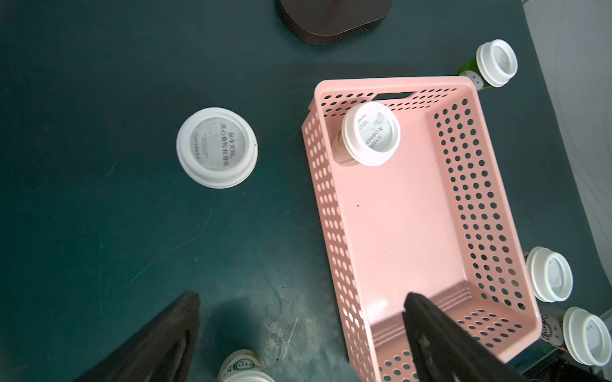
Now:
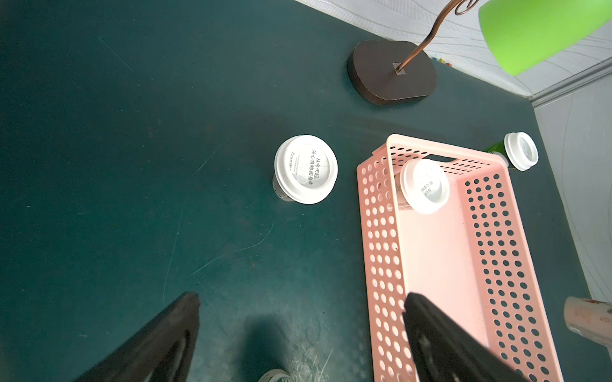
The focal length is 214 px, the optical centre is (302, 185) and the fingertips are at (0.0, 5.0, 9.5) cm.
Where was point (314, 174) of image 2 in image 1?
[229, 152]
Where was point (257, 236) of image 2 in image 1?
[194, 229]
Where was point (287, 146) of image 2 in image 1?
[184, 128]
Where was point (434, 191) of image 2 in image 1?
[385, 137]
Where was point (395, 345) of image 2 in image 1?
[352, 307]
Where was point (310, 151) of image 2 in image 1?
[219, 126]
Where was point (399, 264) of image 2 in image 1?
[343, 228]
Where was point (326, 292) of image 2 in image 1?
[283, 266]
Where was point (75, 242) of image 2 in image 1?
out of view
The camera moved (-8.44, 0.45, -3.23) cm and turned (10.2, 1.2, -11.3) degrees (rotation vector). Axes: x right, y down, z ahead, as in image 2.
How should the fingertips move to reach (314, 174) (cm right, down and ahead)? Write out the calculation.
Match in image 1: (229, 152)
Lens distortion: small
Corrected for the turn = (229, 152) rotated by (-10.2, -1.2, 11.3) degrees = (229, 176)
Disparity in x = 229 − 314 = -85 px
Pixels from centre = 229 − 302 = -73 px
Depth = (focal length × move right − pixels from centre × move ahead) ÷ disparity = (214 × (-8.44) − (-73) × (-3.23)) ÷ (-85) = (-1806.16 − 235.79) ÷ (-85) = -2041.95 ÷ (-85) = 24.0 cm
Right of the camera = (x − centre x) × depth ÷ focal length = (314 − 302) × 24.0 ÷ 214 = 1.3 cm
Down from the camera = (y − centre y) × depth ÷ focal length = (174 − 185) × 24.0 ÷ 214 = -1.2 cm
Offset = (right, down, depth) − fingertips = (1.3, -1.2, 24.0) − (0.0, 5.0, 9.5) = (1.3, -6.2, 14.5) cm
Between the fingers? no
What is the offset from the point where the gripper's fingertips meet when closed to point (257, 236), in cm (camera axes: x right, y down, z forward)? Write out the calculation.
Match in image 1: (194, 229)
Lens distortion: small
Corrected for the turn = (194, 229) rotated by (-10.2, -1.2, 11.3) degrees = (172, 247)
Disparity in x = 172 − 257 = -85 px
Pixels from centre = 172 − 302 = -130 px
Depth = (focal length × move right − pixels from centre × move ahead) ÷ disparity = (214 × (-8.44) − (-130) × (-3.23)) ÷ (-85) = (-1806.16 − 419.9) ÷ (-85) = -2226.06 ÷ (-85) = 26.2 cm
Right of the camera ≈ -5.6 cm
Down from the camera ≈ 5.9 cm
Offset = (right, down, depth) − fingertips = (-5.6, 5.9, 26.2) − (0.0, 5.0, 9.5) = (-5.6, 0.9, 16.7) cm
Between the fingers? no
